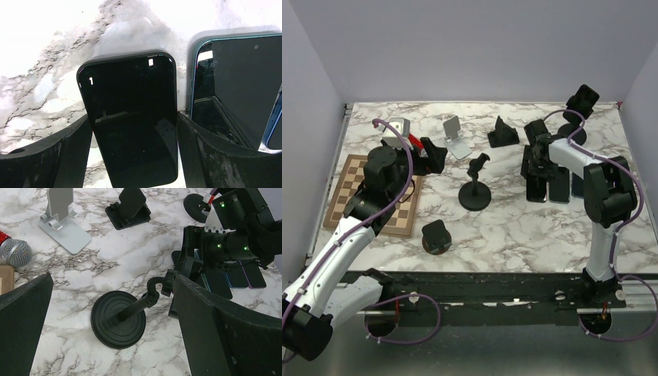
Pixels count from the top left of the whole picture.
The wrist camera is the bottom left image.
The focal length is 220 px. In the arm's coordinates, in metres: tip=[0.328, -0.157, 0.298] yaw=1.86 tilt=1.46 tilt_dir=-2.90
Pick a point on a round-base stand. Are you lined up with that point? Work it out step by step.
Round-base stand: pixel (119, 318)
Spot straight below the gripper: (59, 345)
Error right in the image: about 0.103 m
Error up in the image: about 0.052 m
Image right, in the arm's axes = (cos(yaw), sin(yaw)) = (cos(1.86), sin(1.86)) = (-0.285, 0.958)
Image up, in the arm's axes = (-sin(yaw), cos(yaw)) = (-0.958, -0.285)
Move = error right * image right + error up * image up = 0.103 * (-0.285, 0.958) + 0.052 * (-0.958, -0.285) = (-0.079, 0.084) m
Target = tip + move = (0.328, -0.157) + (-0.079, 0.084) = (0.249, -0.073) m
Length of the move = sqrt((-0.079)^2 + 0.084^2) = 0.115 m
Lined up (within 0.02 m)? 0.115 >= 0.02, so no
